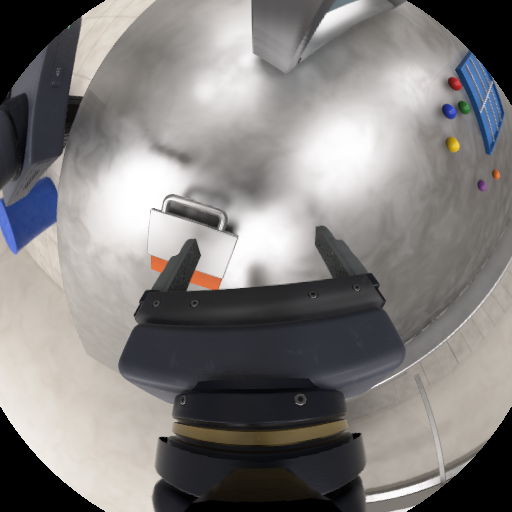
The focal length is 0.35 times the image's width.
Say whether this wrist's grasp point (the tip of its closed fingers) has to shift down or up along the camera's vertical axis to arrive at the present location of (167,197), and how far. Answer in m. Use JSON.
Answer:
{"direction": "up", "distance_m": 0.041}

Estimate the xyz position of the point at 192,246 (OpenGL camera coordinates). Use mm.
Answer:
(-56, 8, -150)

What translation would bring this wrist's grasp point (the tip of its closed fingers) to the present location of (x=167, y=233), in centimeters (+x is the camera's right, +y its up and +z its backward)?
(-9.5, 1.0, -1.1)

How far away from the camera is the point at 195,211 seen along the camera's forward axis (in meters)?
0.18

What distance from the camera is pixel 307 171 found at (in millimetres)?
158

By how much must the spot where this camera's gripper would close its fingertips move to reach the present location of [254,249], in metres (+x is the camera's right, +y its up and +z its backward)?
(-0.002, -0.006, -0.044)

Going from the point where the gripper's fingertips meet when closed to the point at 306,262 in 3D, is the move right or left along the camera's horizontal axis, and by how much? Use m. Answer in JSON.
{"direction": "right", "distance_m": 0.063}

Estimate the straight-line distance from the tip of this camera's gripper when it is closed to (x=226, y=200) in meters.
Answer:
0.05

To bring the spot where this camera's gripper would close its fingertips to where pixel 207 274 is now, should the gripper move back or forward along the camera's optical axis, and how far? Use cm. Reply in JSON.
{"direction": "forward", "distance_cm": 5.7}

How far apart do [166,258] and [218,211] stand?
9.0 centimetres

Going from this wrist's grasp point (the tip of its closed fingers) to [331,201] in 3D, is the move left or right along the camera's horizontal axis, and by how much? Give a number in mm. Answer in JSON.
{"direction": "right", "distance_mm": 81}

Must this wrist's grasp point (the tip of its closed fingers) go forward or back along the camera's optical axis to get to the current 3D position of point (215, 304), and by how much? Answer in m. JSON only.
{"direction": "back", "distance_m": 0.092}

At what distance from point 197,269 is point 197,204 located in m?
0.08

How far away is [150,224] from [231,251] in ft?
0.31

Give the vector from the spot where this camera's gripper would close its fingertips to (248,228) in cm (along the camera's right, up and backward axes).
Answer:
(-0.8, 1.6, -3.0)

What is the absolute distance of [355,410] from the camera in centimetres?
175.0

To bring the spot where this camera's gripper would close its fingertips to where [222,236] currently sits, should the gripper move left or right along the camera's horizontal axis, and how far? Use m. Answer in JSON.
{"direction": "left", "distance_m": 0.034}

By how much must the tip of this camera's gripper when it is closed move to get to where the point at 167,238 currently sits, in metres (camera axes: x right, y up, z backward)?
(-0.096, 0.005, -0.014)

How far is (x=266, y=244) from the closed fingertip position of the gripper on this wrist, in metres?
0.04

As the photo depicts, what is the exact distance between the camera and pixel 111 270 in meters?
0.23
